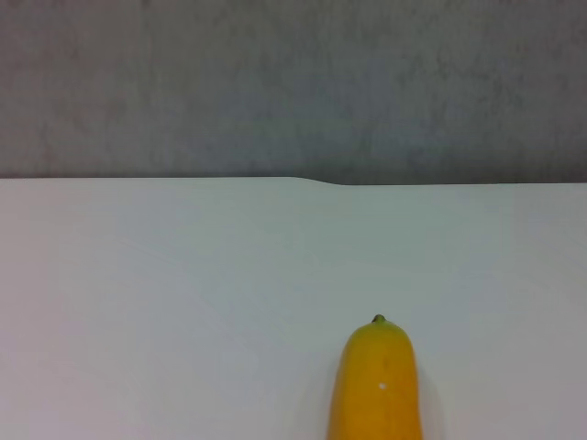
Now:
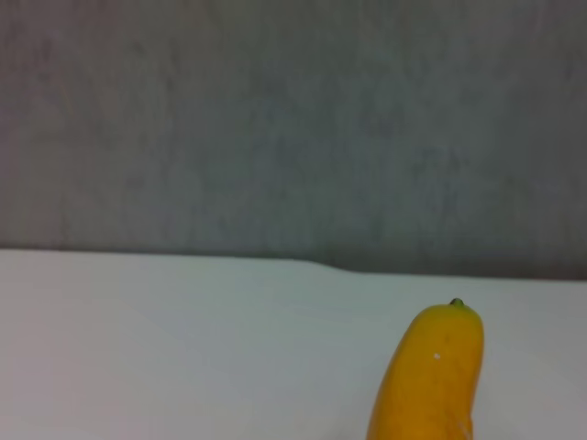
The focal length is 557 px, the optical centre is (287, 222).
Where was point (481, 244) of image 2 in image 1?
[471, 151]
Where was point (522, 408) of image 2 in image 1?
[510, 297]
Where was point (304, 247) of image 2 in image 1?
[292, 164]
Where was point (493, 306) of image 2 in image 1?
[483, 209]
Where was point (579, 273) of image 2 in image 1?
[568, 177]
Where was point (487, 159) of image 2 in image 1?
[475, 63]
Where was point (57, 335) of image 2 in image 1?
[50, 254]
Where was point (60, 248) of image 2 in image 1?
[47, 175]
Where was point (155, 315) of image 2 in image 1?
[147, 233]
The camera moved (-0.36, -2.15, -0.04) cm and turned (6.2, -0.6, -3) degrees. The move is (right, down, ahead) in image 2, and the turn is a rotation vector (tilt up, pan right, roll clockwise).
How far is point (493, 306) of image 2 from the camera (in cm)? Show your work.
In image 1: (483, 209)
Lens distortion: small
With the camera's turn undone = (483, 209) rotated by (-6.2, 0.6, 3) degrees = (489, 280)
Shift in y = 280 - 306 = -26 px
Pixels from centre = 280 - 222 = 58 px
Depth = (focal length * move down - pixels from centre * move ahead) / shift = (557 * (-2.15) - 58 * (-0.04)) / (-26) = (-1197.55 - (-2.32)) / (-26) = -1195.23 / (-26) = 46.0 cm
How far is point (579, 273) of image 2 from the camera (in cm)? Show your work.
In image 1: (568, 177)
Lens distortion: small
With the camera's turn undone = (568, 177) rotated by (-6.2, 0.6, 3) degrees = (575, 252)
Shift in y = 252 - 273 = -21 px
Pixels from centre = 252 - 222 = 30 px
Depth = (focal length * move down - pixels from centre * move ahead) / shift = (557 * (-2.15) - 30 * (-0.04)) / (-21) = (-1197.55 - (-1.2)) / (-21) = -1196.35 / (-21) = 57.0 cm
